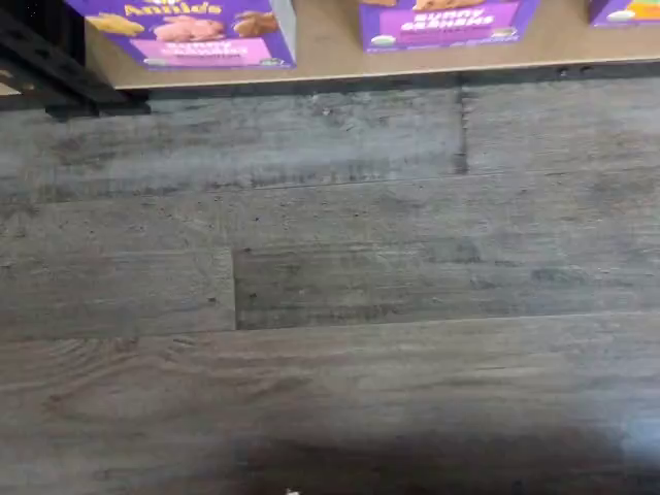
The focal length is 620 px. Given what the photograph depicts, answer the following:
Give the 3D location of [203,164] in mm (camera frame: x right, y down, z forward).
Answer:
(-139, -97, 640)

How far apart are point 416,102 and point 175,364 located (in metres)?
0.358

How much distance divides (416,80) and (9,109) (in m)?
0.428

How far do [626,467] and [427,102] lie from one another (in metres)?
0.398

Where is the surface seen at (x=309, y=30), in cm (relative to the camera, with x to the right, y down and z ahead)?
(-2.6, -20.7, 56.8)

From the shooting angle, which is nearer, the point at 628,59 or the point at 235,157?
the point at 628,59

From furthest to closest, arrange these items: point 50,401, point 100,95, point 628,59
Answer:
point 50,401 → point 100,95 → point 628,59

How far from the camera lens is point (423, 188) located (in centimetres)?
62.0

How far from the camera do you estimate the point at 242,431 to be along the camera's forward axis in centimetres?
62.0

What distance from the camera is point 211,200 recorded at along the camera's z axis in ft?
2.088

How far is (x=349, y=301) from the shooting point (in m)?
0.618

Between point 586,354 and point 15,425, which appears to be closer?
point 586,354

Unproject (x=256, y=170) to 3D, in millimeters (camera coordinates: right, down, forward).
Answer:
(-84, -90, 635)

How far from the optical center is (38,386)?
0.639 m

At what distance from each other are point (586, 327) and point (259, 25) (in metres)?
0.403

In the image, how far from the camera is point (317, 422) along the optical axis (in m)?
0.613

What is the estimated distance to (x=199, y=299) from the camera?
0.631 m

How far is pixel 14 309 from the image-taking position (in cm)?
64.6

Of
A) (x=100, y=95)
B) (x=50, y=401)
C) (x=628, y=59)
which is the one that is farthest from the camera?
(x=50, y=401)

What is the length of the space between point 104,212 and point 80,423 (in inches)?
8.46

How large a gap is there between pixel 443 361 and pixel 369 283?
0.105 meters

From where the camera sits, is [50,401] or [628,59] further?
[50,401]

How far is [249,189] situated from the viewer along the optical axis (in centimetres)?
63.4
